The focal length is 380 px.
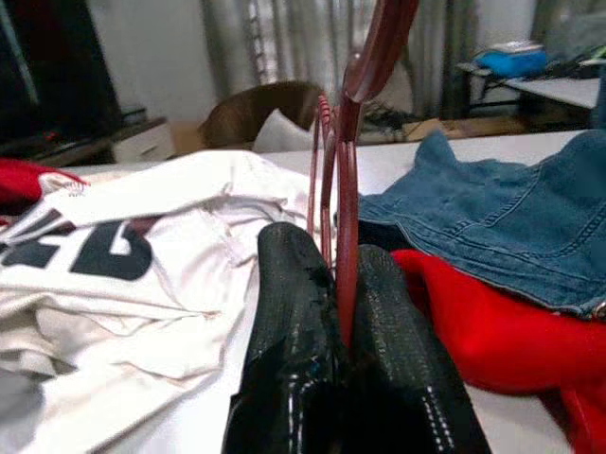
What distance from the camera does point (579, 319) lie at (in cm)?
21.1

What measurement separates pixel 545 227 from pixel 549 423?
157mm

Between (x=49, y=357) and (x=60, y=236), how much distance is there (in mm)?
96

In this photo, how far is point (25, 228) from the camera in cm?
33.2

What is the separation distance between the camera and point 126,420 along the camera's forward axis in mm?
234

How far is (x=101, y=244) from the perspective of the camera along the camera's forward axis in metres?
0.316

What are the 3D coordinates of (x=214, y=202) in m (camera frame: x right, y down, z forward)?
(-0.088, -0.021, 0.384)

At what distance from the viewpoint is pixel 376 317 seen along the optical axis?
64 mm

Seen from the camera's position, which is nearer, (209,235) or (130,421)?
(130,421)

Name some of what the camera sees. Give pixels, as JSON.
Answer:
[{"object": "hanger", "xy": [347, 189]}]

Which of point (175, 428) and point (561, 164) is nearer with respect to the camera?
point (175, 428)

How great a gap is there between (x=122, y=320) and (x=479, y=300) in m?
0.260

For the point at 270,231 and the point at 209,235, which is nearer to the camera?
the point at 270,231

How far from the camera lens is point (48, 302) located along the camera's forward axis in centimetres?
28.0

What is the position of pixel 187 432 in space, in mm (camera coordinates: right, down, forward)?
(-70, 128, 234)

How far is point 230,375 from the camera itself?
0.890 feet

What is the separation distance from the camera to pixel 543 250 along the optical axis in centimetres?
28.1

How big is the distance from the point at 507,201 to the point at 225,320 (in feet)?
0.950
